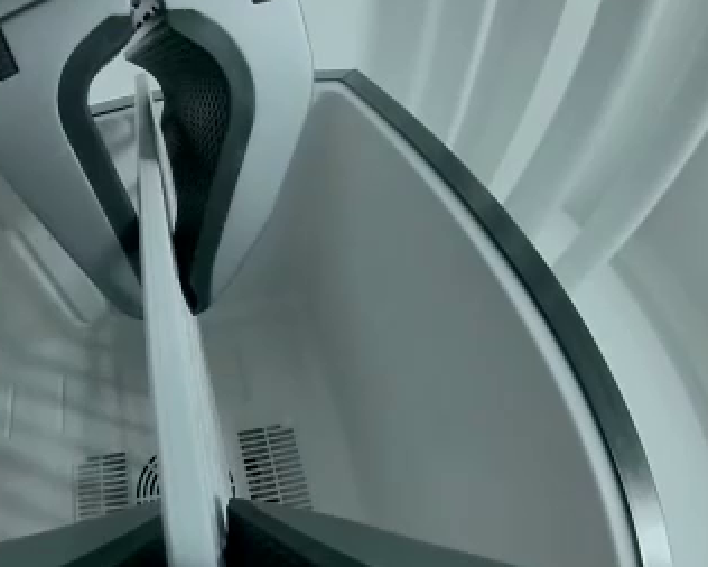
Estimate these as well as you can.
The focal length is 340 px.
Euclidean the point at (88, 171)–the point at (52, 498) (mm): 293
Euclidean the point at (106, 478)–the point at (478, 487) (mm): 272
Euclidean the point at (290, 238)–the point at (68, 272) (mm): 191
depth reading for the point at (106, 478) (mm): 196
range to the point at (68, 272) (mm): 208
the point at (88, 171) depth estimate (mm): 66
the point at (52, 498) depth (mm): 168
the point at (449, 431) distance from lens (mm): 171
